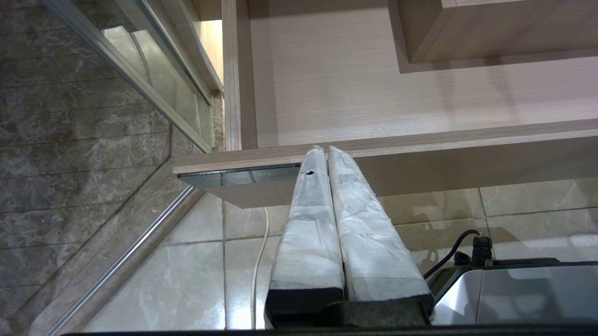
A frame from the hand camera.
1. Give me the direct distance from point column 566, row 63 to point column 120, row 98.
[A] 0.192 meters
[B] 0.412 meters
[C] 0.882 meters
[C]
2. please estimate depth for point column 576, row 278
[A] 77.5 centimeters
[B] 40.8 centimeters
[B]
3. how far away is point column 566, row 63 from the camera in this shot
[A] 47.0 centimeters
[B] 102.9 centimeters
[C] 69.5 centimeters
[A]
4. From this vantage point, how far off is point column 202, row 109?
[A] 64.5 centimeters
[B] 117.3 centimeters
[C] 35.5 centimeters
[A]
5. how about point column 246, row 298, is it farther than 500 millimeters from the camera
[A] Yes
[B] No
[A]
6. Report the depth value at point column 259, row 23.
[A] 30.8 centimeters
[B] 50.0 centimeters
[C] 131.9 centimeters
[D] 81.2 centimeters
[B]
